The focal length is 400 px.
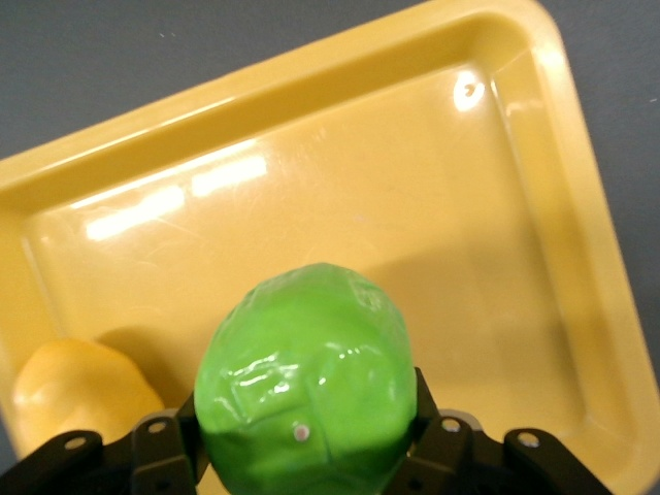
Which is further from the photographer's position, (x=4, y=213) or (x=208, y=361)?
(x=4, y=213)

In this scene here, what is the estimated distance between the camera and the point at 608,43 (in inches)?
8.21

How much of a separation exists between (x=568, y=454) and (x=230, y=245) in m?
0.18

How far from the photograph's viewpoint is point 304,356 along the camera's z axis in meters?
0.11

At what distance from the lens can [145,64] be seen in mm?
223

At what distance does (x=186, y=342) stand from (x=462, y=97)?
21.0 centimetres

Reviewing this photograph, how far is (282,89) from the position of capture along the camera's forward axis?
7.50 inches

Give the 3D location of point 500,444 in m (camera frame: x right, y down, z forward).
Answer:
(0.047, 0.055, 0.110)

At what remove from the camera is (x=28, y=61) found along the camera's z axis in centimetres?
22.7

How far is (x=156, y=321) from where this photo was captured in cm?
23.5

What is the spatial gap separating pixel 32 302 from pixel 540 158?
29.1 centimetres

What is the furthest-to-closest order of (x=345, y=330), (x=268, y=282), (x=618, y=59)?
(x=618, y=59), (x=268, y=282), (x=345, y=330)

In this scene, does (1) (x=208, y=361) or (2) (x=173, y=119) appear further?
(2) (x=173, y=119)

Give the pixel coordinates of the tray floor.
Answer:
(391, 187)

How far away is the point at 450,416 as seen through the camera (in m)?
0.12

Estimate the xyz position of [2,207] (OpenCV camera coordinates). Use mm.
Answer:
(-178, -22, 214)

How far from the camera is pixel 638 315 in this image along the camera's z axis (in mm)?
221

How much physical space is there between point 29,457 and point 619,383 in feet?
0.81
